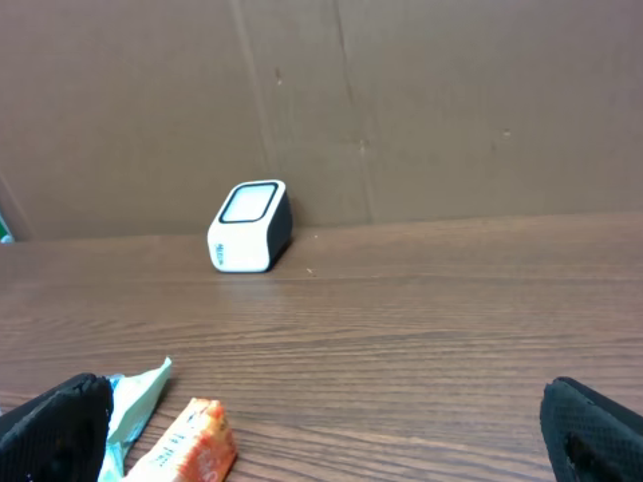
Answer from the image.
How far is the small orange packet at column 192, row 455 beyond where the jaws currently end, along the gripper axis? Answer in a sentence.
The forward distance from the fingertips along the gripper's axis to the small orange packet at column 192, row 455 is 115 mm.
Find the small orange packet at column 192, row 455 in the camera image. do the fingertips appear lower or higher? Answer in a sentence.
The fingertips are higher in the camera image.
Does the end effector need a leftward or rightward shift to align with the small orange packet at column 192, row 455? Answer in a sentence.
From the hand's current position, the small orange packet at column 192, row 455 is to the left.
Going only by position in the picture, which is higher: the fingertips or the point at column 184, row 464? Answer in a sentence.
In the picture, the fingertips appear higher than the point at column 184, row 464.
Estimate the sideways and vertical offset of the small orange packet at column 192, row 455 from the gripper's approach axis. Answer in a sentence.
The in-plane displacement from the gripper axis to the small orange packet at column 192, row 455 amounts to 89 mm to the left and 161 mm down.
